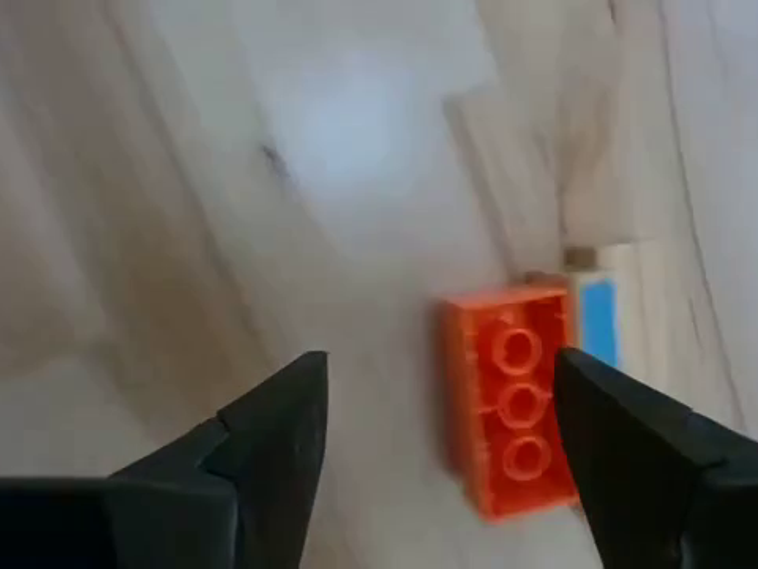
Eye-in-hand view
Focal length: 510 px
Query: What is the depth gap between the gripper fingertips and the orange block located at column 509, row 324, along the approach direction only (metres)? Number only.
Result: 0.038
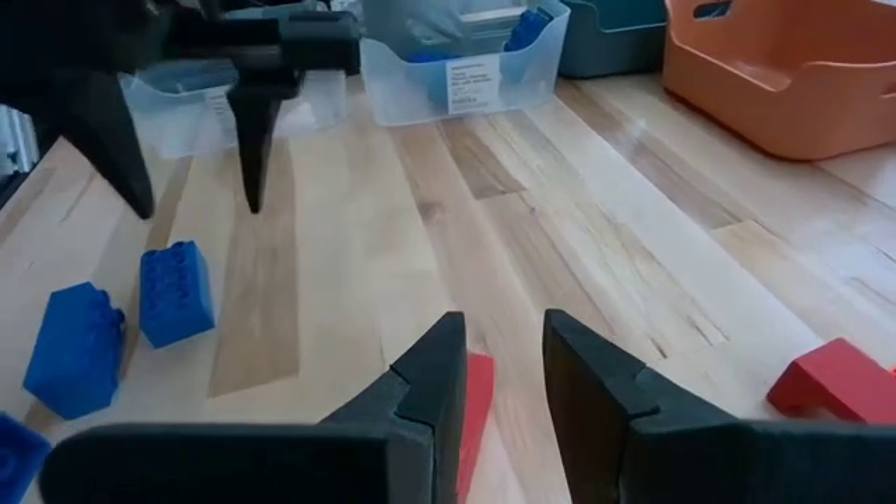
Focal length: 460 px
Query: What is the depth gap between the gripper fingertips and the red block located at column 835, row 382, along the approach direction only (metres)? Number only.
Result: 0.057
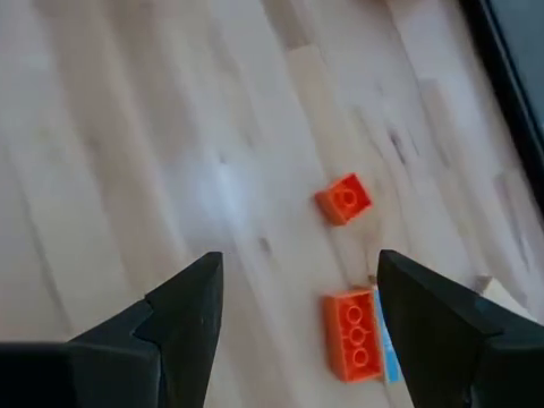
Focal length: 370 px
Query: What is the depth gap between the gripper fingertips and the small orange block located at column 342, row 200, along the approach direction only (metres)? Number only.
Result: 0.178
